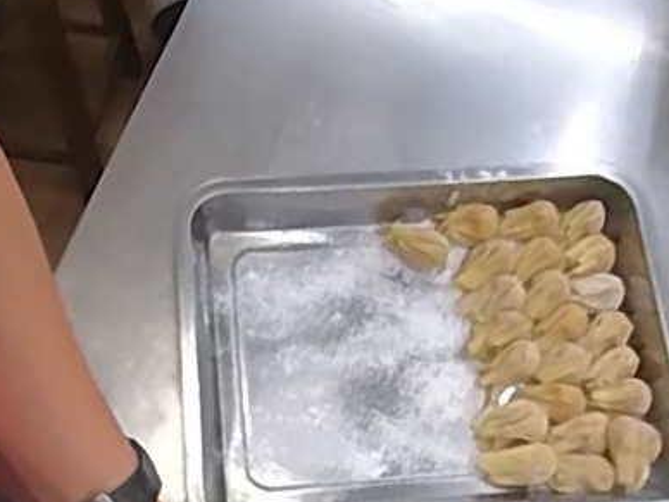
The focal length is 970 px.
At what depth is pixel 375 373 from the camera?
0.694m

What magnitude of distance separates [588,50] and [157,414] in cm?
49.5

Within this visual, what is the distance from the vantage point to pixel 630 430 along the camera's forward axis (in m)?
0.662

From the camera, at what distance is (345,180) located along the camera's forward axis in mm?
704

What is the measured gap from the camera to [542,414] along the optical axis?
0.673 m

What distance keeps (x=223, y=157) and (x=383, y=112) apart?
5.62 inches

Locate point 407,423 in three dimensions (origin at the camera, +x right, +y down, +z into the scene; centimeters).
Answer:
(5.1, 12.1, 68.2)

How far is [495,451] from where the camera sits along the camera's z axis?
2.186 ft

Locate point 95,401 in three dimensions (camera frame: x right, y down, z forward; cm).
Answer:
(-12.0, 7.6, 47.9)

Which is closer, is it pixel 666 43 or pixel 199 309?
pixel 199 309

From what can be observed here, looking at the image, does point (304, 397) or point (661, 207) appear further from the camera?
point (661, 207)

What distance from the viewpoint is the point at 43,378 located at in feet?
1.520

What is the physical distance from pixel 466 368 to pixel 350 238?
127 mm

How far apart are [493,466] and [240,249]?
233 mm

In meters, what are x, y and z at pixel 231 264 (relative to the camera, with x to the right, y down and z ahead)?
(-0.075, 0.010, 0.703)

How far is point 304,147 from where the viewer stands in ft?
2.542

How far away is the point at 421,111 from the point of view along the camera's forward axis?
805 millimetres

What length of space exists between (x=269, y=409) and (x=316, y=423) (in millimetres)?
34

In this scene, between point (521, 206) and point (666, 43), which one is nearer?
point (521, 206)

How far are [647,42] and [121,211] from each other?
18.40 inches

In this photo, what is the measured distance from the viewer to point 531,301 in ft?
2.355
